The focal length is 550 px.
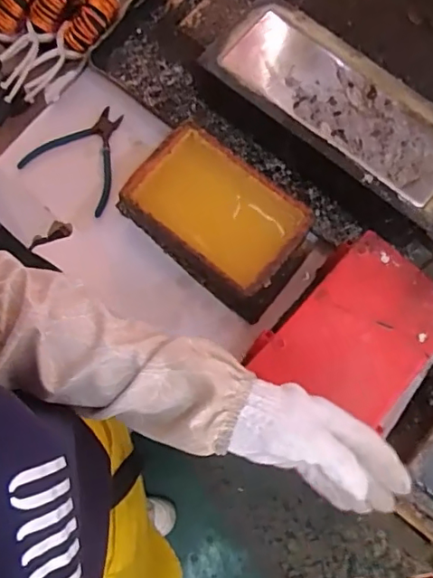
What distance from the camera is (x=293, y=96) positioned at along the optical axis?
2.205 ft

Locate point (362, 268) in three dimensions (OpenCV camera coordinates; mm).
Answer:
(155, -21, 596)

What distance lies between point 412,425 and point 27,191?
56.9 centimetres

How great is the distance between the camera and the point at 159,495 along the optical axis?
1.371 m

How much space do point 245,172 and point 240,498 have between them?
0.966 metres

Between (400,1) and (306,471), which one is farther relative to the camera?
(400,1)

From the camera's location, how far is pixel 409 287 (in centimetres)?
59.2

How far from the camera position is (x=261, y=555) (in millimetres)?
1333

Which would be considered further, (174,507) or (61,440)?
(174,507)

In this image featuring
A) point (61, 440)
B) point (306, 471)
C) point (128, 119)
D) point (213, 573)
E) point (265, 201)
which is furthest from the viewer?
point (213, 573)

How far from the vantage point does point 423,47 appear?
0.793m

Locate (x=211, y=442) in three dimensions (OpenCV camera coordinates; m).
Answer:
(-0.003, 0.112, 0.397)

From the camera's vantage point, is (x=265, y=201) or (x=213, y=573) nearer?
(x=265, y=201)

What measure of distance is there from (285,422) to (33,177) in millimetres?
504

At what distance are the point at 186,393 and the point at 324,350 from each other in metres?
0.217

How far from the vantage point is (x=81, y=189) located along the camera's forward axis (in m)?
0.719

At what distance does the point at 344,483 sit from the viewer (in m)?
0.398

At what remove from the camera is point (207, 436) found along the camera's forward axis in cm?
39.4

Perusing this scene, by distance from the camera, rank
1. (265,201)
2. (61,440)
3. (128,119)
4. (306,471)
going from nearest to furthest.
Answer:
(61,440)
(306,471)
(265,201)
(128,119)

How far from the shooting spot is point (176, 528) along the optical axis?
1355mm

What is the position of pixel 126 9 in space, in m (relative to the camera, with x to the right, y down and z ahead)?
(-0.122, -0.374, 0.760)

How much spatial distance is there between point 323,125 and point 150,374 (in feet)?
1.347

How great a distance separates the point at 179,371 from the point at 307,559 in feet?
3.711
